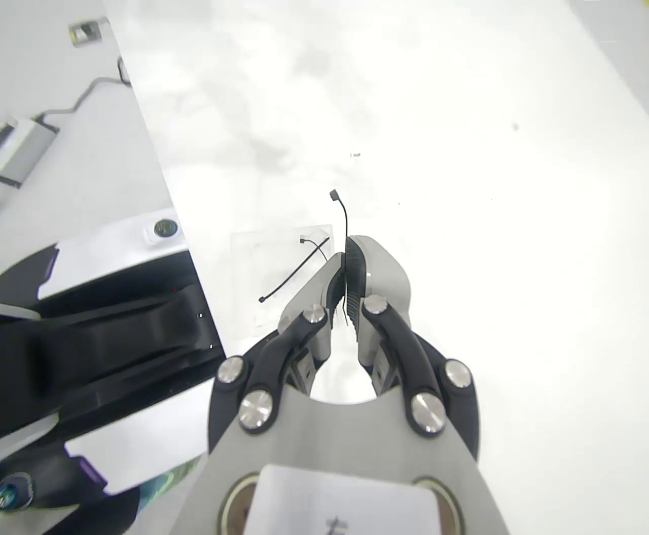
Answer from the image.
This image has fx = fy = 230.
(1) Is the separation between pixel x=173, y=116 and the camera under 57 cm? True or false?
Solution: True.
(2) Which of the two, pixel x=454, y=391 or pixel x=210, y=266, is further from the camera?
Solution: pixel x=210, y=266
(3) Check the photo: how much farther is pixel x=442, y=312 than pixel x=381, y=377 in centimeters?
Solution: 16.2
